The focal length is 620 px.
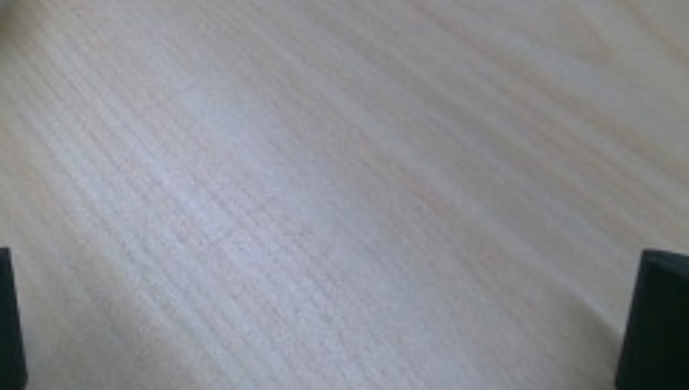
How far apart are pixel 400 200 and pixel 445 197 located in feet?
0.040

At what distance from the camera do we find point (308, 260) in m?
0.151

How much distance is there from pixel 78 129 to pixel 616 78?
158mm

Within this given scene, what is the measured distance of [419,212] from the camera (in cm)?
16.3

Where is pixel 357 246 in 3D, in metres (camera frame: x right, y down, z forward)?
(0.003, 0.013, 0.155)

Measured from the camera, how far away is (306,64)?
186mm

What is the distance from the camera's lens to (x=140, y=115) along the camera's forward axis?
0.168m

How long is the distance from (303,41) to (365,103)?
1.17 inches

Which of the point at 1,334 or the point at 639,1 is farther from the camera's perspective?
the point at 639,1

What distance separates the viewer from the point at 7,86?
0.167 m

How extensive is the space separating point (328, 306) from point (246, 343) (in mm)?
21

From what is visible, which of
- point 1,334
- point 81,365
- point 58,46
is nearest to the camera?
point 1,334

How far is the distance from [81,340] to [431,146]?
0.341ft

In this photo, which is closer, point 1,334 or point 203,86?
point 1,334

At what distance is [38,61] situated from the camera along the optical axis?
0.173 m

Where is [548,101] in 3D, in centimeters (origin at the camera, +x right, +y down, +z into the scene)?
(5.8, -2.7, 19.0)

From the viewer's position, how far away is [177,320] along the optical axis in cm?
13.8

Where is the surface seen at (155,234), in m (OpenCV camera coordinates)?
(-0.047, 0.010, 0.149)

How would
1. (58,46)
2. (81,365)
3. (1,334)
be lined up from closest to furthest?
(1,334) < (81,365) < (58,46)

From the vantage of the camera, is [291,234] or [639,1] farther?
[639,1]

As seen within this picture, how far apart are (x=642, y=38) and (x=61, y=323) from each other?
0.627ft

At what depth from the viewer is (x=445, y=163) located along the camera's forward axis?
173 mm

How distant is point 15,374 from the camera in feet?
0.326
